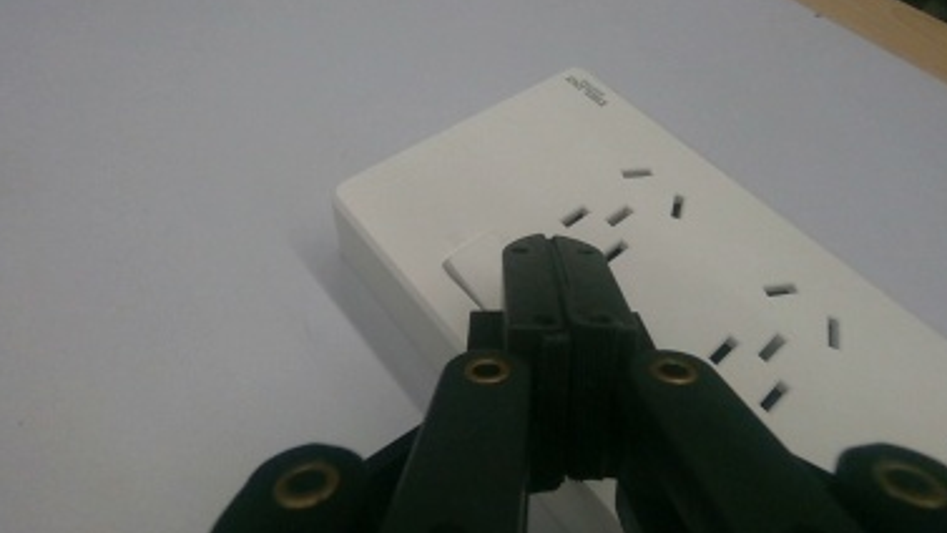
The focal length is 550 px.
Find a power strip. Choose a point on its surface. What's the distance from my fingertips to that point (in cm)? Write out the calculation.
Where the fingertips would meet: pixel (530, 280), depth ≈ 11.2 cm
Power strip: pixel (558, 167), depth ≈ 14.2 cm
Forward = object depth - fingertip depth = 14.2 - 11.2 = 3.0 cm
Right of the fingertips ≈ 1.0 cm
Down from the fingertips ≈ -2.8 cm
Distance = √(forward² + right² + down²) = √(3.0² + 1.0² + (-2.8)²) = 4.2 cm
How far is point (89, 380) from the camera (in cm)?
12.4
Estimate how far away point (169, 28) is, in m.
0.201
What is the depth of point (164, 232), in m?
0.149
